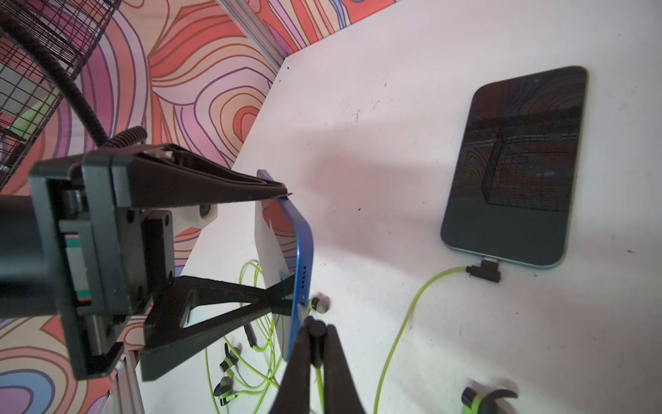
| est. distance the small dark plug at [316, 326] to the flat phone at [512, 168] | 7.6 inches |
| the flat phone actual length | 6.7 inches |
| which nearer the small dark plug or the flat phone | The small dark plug |
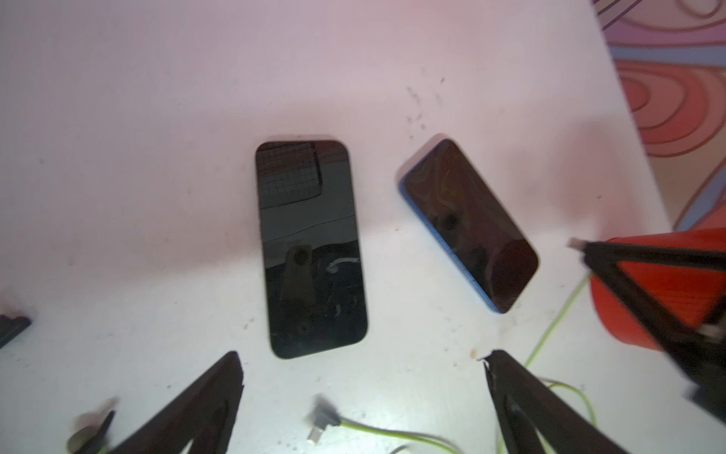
| est. distance the tilted blue-edged phone at [469, 224] to the loose plug at [326, 417] | 7.3 inches |
| the tilted blue-edged phone at [469, 224] actual length | 5.9 inches |
| which nearer the tilted blue-edged phone at [469, 224] or the loose plug | The loose plug |
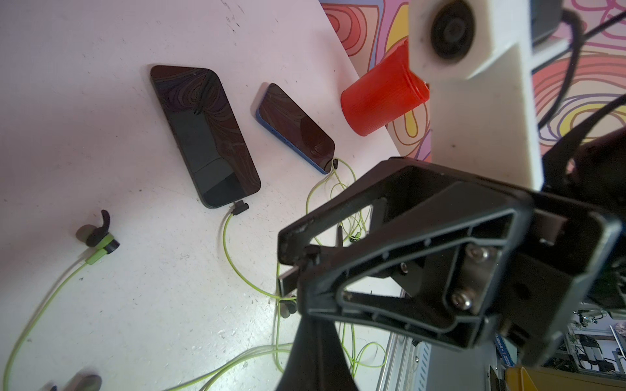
| est. distance the big black phone at [204, 135] to the blue-rimmed phone at [294, 128] | 5.3 inches |
| the blue-rimmed phone at [294, 128] actual length | 5.7 inches |
| which nearer the big black phone at [204, 135] or the blue-rimmed phone at [294, 128] | The big black phone |
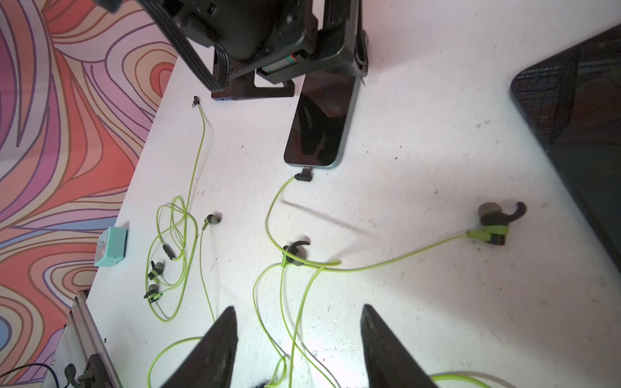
| est. distance the angled dark plug at [303, 177] to the mint-green clock at [113, 246] | 16.7 inches |
| which nearer the rubbery dark earbud or the mint-green clock | The rubbery dark earbud |
